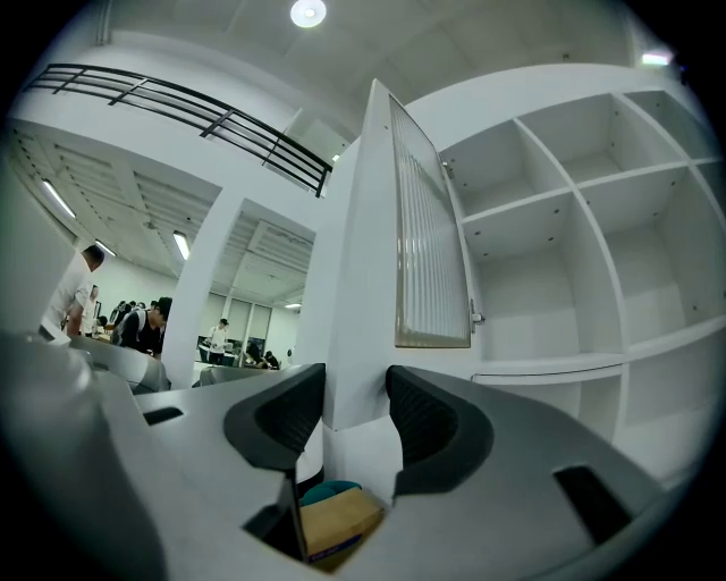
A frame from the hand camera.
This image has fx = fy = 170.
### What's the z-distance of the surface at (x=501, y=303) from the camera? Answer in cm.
It's about 42.6 cm away.

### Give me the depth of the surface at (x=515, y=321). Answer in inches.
About 15.1 in from the camera.

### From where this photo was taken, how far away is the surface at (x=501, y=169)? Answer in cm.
44.3 cm or so.

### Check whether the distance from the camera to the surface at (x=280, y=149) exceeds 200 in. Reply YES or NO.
NO

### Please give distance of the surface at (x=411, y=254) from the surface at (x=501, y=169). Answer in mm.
That's roughly 672 mm.

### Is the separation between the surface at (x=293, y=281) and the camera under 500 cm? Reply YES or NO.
YES

